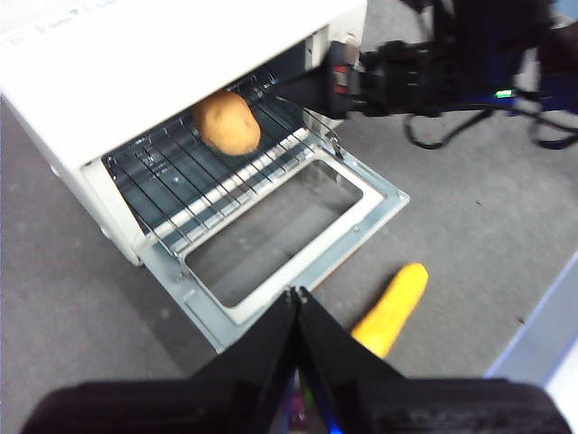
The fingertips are 341 mm off the table.
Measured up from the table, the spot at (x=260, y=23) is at 212 mm.
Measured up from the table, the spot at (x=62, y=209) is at 0 mm.
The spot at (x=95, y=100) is 211 mm above the table.
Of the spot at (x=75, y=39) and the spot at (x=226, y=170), the spot at (x=75, y=39) is higher.
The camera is 459 mm above the table.
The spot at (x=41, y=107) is 211 mm above the table.
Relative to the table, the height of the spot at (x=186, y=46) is 210 mm.
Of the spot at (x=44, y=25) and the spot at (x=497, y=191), the spot at (x=44, y=25) is higher.
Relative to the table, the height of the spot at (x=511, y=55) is 263 mm.
